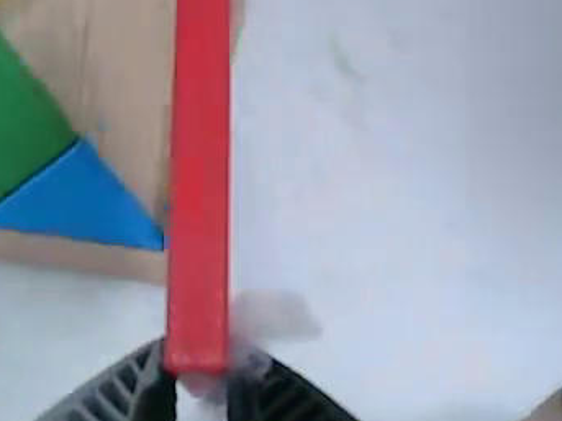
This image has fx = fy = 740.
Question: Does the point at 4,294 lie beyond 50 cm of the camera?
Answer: Nope.

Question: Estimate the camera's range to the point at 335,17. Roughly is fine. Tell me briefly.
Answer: About 18 cm from the camera.

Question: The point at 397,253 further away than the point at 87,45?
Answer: Yep.

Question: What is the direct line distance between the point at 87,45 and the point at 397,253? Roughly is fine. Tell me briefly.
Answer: Just about 10 cm.

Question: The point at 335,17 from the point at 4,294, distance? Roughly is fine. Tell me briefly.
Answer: About 12 cm.

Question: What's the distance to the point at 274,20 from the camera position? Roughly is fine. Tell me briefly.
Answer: I'd say 18 cm.

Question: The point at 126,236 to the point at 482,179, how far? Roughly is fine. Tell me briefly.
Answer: Around 9 cm, point to point.

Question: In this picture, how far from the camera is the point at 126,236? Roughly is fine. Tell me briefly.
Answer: 20 cm, roughly.

